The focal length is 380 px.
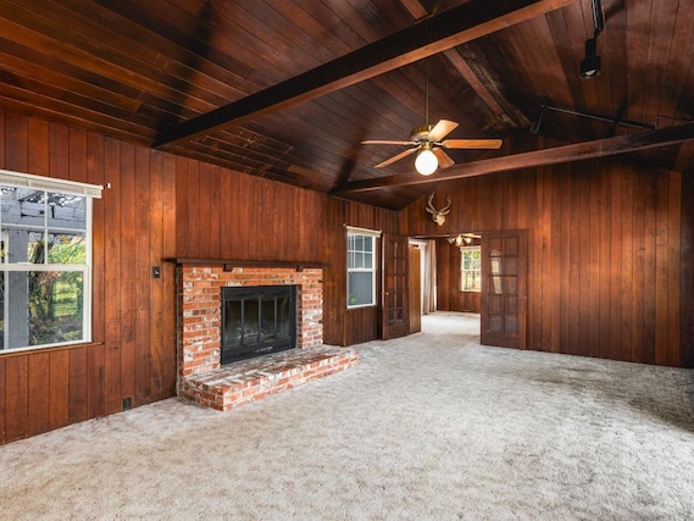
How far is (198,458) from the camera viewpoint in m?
2.79

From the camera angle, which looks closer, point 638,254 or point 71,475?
point 71,475

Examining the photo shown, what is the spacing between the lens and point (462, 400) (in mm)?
3933

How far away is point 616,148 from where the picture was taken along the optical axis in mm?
3975

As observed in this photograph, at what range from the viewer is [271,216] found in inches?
211

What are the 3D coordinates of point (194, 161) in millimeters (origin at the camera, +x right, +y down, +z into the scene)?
(-1743, -1133, 4459)

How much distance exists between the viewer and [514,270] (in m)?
6.72

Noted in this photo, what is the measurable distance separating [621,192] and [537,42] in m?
3.71

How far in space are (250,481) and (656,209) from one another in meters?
6.40

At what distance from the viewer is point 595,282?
5.97m

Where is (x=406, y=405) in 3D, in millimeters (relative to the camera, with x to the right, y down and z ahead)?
(598, 1443, 3798)

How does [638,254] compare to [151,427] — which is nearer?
[151,427]

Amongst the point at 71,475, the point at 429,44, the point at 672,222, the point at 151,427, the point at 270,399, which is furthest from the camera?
the point at 672,222

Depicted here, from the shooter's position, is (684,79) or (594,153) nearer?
(684,79)

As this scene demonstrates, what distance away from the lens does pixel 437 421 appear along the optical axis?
3.40 m

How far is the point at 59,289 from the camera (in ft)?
11.5

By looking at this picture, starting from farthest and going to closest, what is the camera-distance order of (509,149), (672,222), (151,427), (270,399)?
(509,149) → (672,222) → (270,399) → (151,427)

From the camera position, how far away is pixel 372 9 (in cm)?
292

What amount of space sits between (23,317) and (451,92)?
4.81 m

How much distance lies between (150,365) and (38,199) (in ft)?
6.01

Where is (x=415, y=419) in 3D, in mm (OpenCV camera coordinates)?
(623, 1437, 3461)

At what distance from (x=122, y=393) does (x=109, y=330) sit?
2.10 feet

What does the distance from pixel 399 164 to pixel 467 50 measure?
8.69ft
